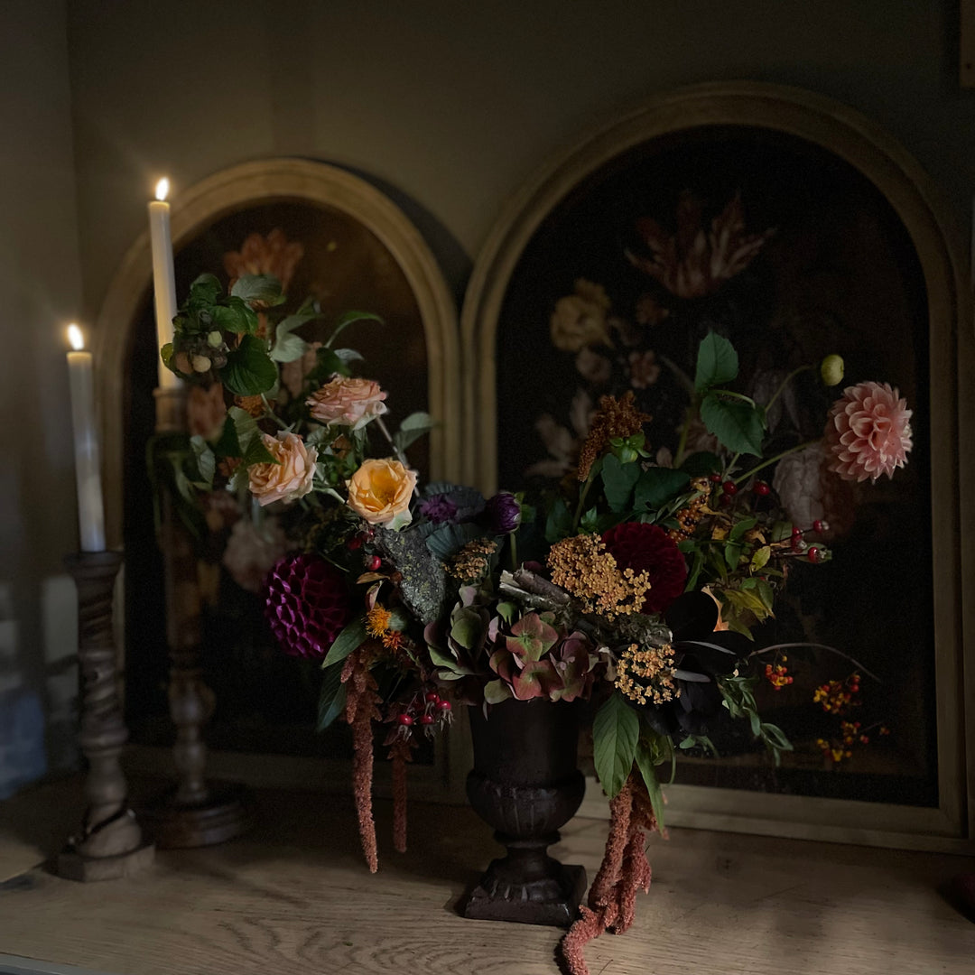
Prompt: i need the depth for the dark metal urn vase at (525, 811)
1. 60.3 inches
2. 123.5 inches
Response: 1

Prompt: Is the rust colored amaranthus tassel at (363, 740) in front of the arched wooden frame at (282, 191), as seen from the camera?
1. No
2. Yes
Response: 2

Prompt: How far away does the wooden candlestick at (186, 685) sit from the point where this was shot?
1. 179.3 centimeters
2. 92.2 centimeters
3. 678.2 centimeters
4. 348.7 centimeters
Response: 1

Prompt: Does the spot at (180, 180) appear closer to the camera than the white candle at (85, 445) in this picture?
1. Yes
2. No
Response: 2

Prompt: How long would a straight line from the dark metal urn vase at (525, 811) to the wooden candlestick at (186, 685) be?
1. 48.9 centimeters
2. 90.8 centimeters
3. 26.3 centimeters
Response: 1

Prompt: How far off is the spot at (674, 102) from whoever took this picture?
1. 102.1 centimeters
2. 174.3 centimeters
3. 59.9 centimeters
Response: 2

